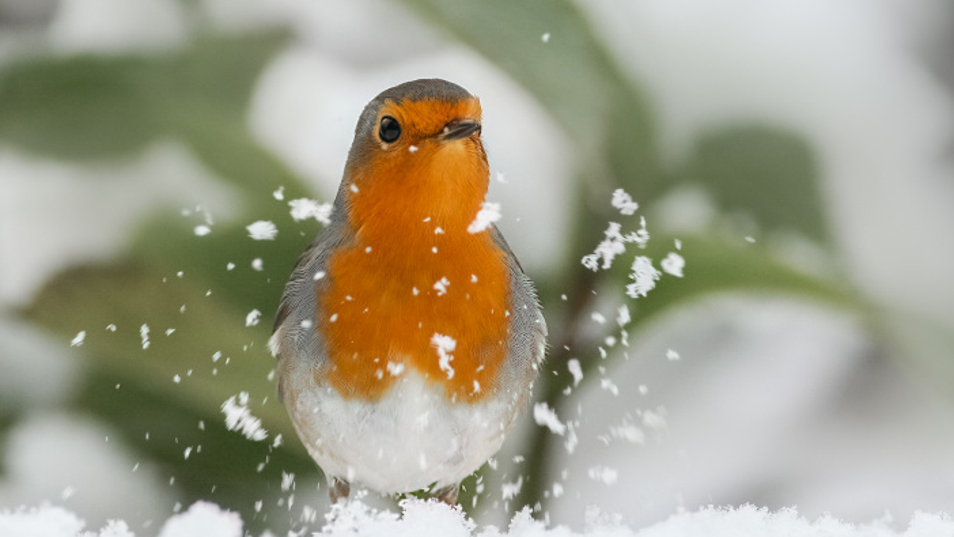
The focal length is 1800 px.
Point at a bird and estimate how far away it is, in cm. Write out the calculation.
Location: (408, 307)
Opposite edges: (396, 491), (428, 79)
Apparent span = √((428 − 396)² + (491 − 79)²) = 413 px
Real span ≈ 10.7 cm
Distance = focal length × real span ÷ apparent span = 1800 × 10.7 ÷ 413 = 46.6 cm
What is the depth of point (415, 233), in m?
0.47
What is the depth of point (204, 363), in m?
0.56
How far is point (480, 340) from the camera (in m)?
0.46
